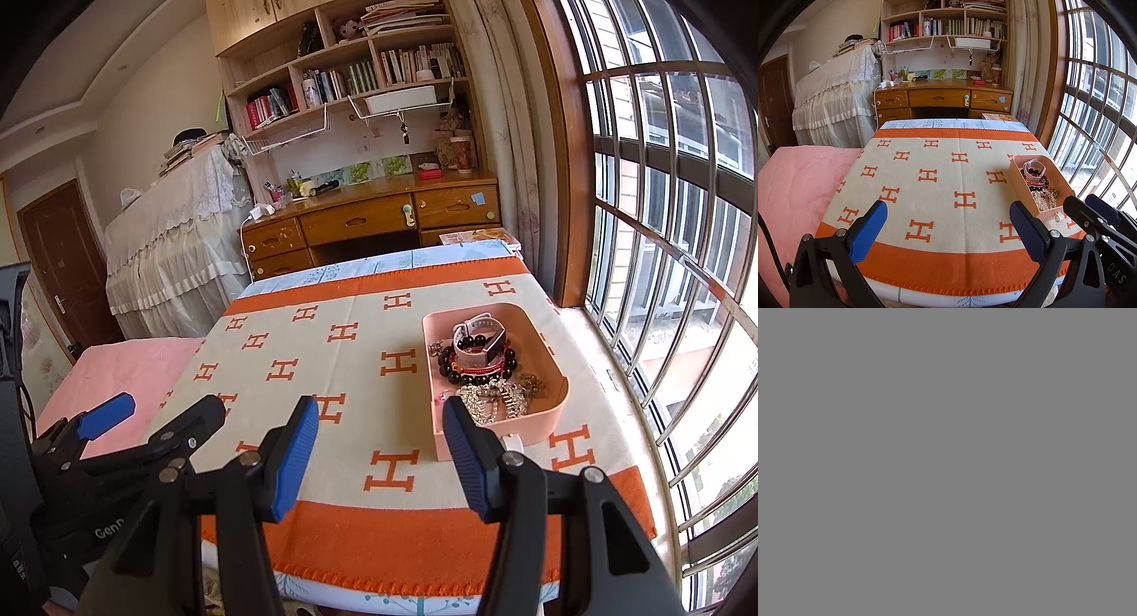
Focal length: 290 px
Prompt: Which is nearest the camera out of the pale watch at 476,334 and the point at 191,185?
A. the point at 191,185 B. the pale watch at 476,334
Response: B

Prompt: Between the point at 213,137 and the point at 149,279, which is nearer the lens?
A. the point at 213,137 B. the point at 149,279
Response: A

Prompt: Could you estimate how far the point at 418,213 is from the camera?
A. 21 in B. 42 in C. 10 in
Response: B

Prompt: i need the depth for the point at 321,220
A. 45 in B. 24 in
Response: A

